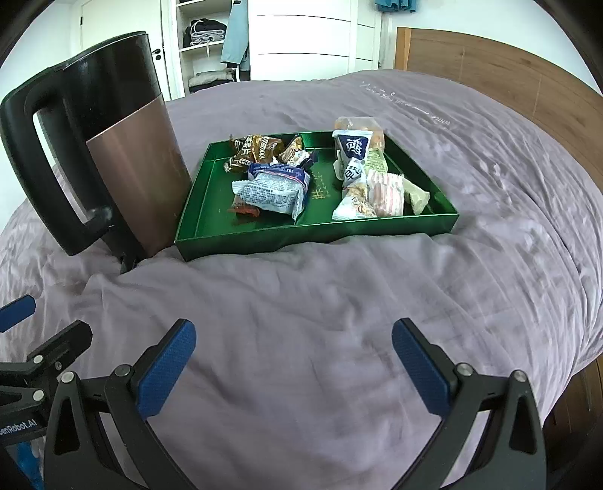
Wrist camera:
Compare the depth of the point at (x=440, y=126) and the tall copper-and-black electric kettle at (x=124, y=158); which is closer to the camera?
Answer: Looks like the tall copper-and-black electric kettle at (x=124, y=158).
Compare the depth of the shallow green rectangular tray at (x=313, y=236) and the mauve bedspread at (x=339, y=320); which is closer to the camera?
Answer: Looks like the mauve bedspread.
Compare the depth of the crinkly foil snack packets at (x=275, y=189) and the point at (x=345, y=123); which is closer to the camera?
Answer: Looks like the crinkly foil snack packets at (x=275, y=189).
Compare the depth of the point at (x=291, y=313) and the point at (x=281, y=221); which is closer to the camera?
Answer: Looks like the point at (x=291, y=313).
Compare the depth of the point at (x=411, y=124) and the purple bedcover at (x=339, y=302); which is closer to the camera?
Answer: Looks like the purple bedcover at (x=339, y=302).
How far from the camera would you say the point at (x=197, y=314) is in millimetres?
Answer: Estimated at 151 mm.
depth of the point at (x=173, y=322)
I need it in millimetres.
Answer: It's roughly 146 mm from the lens.
